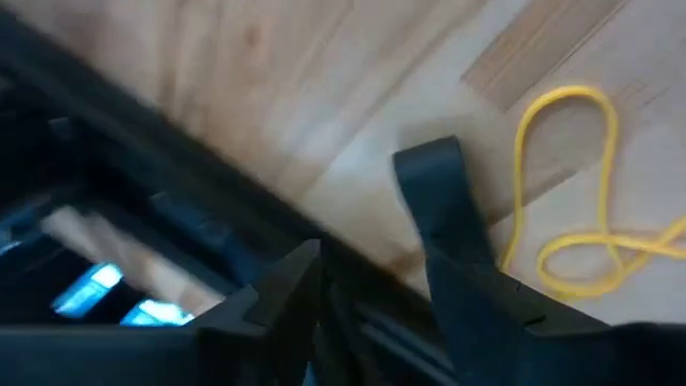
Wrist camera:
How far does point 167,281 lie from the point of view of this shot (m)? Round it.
about 0.25 meters
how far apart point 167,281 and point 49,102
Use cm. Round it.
about 16 centimeters
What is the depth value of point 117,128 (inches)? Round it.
about 5 inches
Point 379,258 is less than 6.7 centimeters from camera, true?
no
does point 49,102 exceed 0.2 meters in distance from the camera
no
